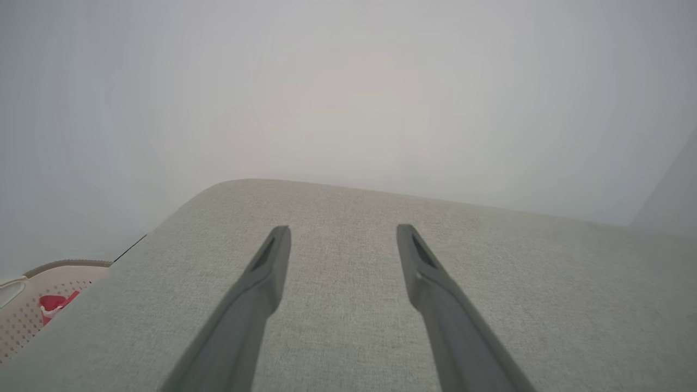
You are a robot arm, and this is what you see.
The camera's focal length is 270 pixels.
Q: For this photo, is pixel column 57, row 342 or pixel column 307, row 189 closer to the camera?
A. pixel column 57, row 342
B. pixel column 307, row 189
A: A
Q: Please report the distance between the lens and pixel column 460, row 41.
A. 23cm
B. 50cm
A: B
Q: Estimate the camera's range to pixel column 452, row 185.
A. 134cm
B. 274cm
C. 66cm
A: C
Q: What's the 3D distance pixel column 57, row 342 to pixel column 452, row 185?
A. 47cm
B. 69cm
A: B
